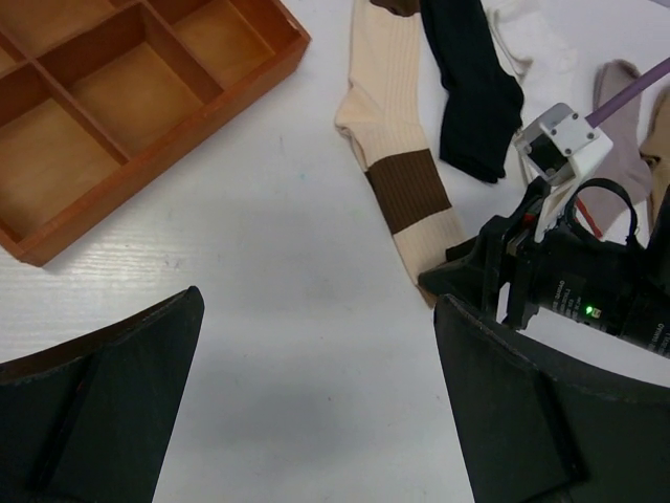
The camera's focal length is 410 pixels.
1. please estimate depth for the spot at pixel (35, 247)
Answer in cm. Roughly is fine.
The depth is 24 cm.
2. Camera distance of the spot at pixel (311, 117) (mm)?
It's roughly 370 mm from the lens.
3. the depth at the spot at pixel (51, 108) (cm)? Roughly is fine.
29 cm.
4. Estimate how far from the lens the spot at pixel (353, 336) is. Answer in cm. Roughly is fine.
Close to 36 cm.
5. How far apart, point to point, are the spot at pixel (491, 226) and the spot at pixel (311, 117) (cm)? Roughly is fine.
Looks like 19 cm.
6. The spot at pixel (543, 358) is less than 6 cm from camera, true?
No.
